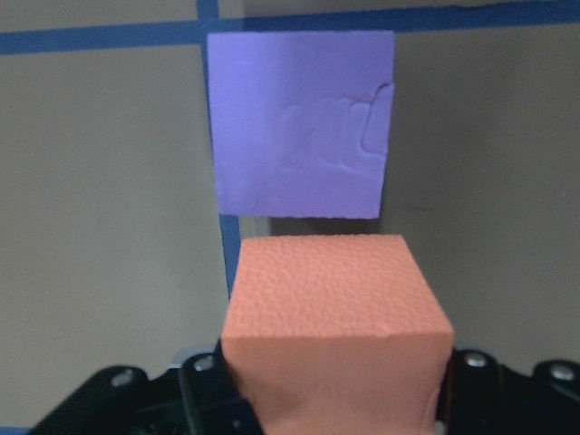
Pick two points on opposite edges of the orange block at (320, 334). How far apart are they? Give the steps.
Physical size: about 5.8 cm
Edge pixels: (222, 334), (452, 334)
Size in the image = 452 - 222 = 230 px
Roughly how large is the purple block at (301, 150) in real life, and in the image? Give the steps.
Physical size: about 6.0 cm
Edge pixels: (301, 32), (301, 217)
Size in the image = 217 - 32 = 185 px
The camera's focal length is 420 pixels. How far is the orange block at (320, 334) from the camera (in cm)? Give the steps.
Distance = focal length * physical size / size in the image = 420 * 5.8 / 230 = 10.6 cm
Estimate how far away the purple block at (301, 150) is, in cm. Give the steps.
Distance = focal length * physical size / size in the image = 420 * 6.0 / 185 = 13.6 cm
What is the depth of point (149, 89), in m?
0.199
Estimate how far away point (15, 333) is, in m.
0.252
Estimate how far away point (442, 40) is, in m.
0.184
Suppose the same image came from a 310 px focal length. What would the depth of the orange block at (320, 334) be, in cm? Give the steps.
Distance = focal length * physical size / size in the image = 310 * 5.8 / 230 = 7.8 cm
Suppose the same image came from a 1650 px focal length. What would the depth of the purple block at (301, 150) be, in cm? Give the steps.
Distance = focal length * physical size / size in the image = 1650 * 6.0 / 185 = 53.5 cm
